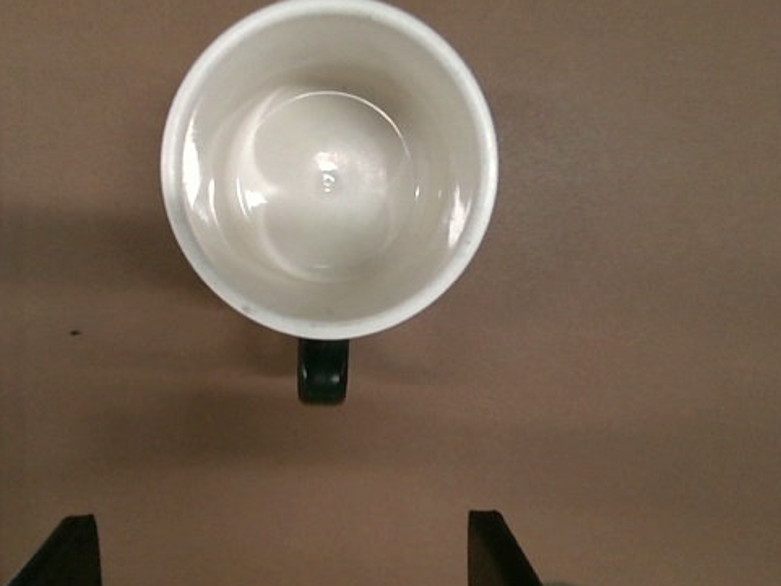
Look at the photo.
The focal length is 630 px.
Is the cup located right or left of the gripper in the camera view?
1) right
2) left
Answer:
1
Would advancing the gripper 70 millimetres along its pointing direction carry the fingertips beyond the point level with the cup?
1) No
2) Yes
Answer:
1
